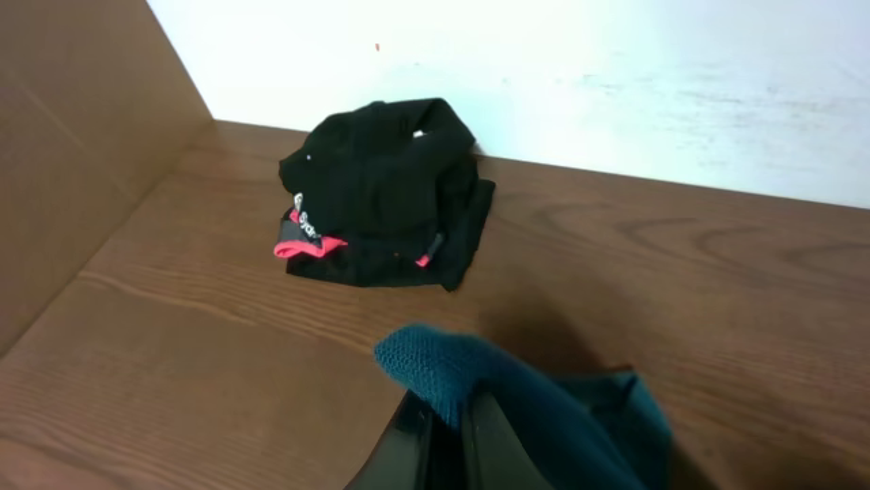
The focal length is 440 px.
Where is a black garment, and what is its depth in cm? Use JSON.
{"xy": [382, 168], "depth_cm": 49.5}
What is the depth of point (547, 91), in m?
0.580
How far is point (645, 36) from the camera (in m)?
0.492
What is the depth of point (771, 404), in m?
0.448
